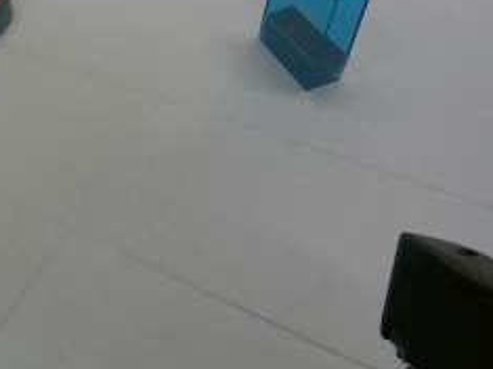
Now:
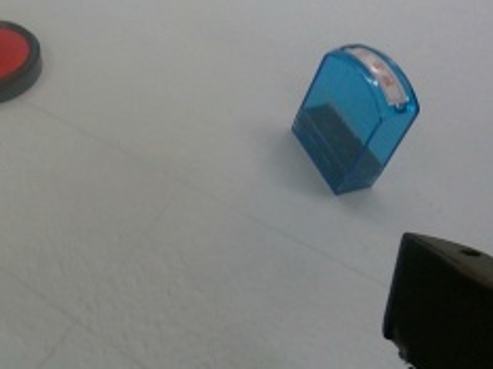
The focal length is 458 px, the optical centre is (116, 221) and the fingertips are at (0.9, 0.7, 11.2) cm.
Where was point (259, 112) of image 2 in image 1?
[225, 25]
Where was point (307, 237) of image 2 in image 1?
[281, 131]
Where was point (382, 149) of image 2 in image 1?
[343, 35]
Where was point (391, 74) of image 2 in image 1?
out of view
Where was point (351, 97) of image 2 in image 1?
out of view
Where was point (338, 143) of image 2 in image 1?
[303, 41]
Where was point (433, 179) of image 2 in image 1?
[398, 66]
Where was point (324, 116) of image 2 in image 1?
[288, 18]
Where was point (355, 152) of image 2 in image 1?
[318, 44]
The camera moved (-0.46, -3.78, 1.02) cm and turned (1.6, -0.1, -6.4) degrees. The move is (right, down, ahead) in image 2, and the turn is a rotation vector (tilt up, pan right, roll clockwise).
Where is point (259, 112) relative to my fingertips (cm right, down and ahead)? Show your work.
In image 1: (225, 25)
Lens distortion: small
Without the rotation = (225, 25) rotated by (-1.6, 0.1, 6.4) degrees = (245, 53)
Parallax in y = 53 - 112 = -59 px
Pixels from centre = 53 - 221 = -168 px
Depth = (focal length * move down - pixels from centre * move ahead) / parallax = (458 * (-3.78) - (-168) * 1.02) / (-59) = (-1731.24 - (-171.36)) / (-59) = -1559.88 / (-59) = 26.4 cm
Right of the camera = (x - centre x) * depth / focal length = (259 - 116) * 26.4 / 458 = 8.2 cm
Down from the camera = (y - centre y) * depth / focal length = (112 - 221) * 26.4 / 458 = -6.3 cm
From the fingertips = (right, down, depth) - fingertips = (8.2, -6.3, 26.4) - (0.9, 0.7, 11.2) = (7.3, -7.0, 15.2) cm
Would closing now pinch that exact spot? no
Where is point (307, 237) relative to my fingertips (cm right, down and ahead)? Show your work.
In image 1: (281, 131)
Lens distortion: small
Without the rotation = (281, 131) rotated by (-1.6, 0.1, 6.4) degrees = (289, 163)
Parallax in y = 163 - 237 = -74 px
Pixels from centre = 163 - 221 = -58 px
Depth = (focal length * move down - pixels from centre * move ahead) / parallax = (458 * (-3.78) - (-58) * 1.02) / (-74) = (-1731.24 - (-59.16)) / (-74) = -1672.08 / (-74) = 22.6 cm
Right of the camera = (x - centre x) * depth / focal length = (307 - 116) * 22.6 / 458 = 9.4 cm
Down from the camera = (y - centre y) * depth / focal length = (237 - 221) * 22.6 / 458 = 0.8 cm
From the fingertips = (right, down, depth) - fingertips = (9.4, 0.8, 22.6) - (0.9, 0.7, 11.2) = (8.5, 0.1, 11.4) cm
Would closing now pinch that exact spot? no
